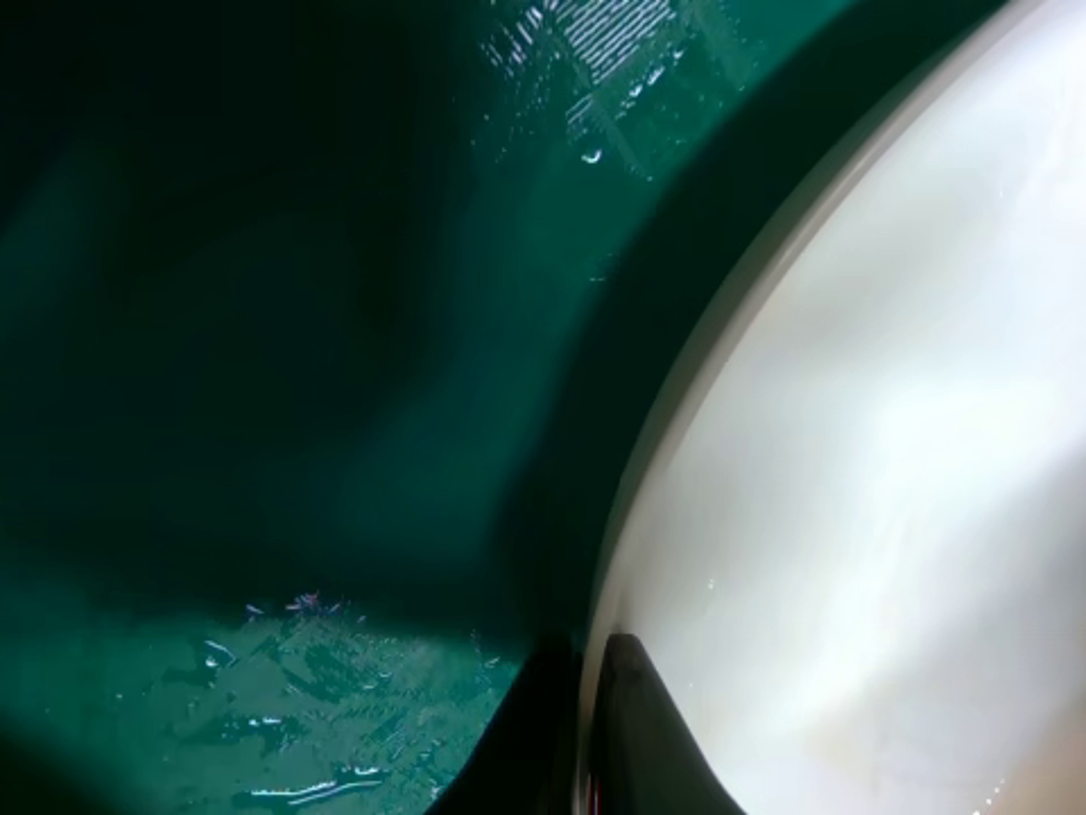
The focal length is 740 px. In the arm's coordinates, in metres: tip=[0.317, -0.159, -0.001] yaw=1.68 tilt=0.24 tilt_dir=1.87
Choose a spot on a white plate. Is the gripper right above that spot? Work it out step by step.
White plate: at (897, 585)
Going straight down, the gripper lands at: (573, 646)
Offset right in the image ≈ 0.050 m
Offset up in the image ≈ 0.003 m
Image right, in the arm's axes = (cos(yaw), sin(yaw)) = (cos(1.68), sin(1.68)) = (-0.109, 0.994)
Image up, in the arm's axes = (-sin(yaw), cos(yaw)) = (-0.994, -0.109)
Move = offset right × image right + offset up × image up = 0.050 × (-0.109, 0.994) + 0.003 × (-0.994, -0.109) = (-0.008, 0.049) m
Goal = tip + move = (0.317, -0.159) + (-0.008, 0.049) = (0.309, -0.110) m
Length of the move = √((-0.008)² + 0.049²) = 0.050 m
Lined up (within 0.02 m)? 0.050 ≥ 0.02, so no
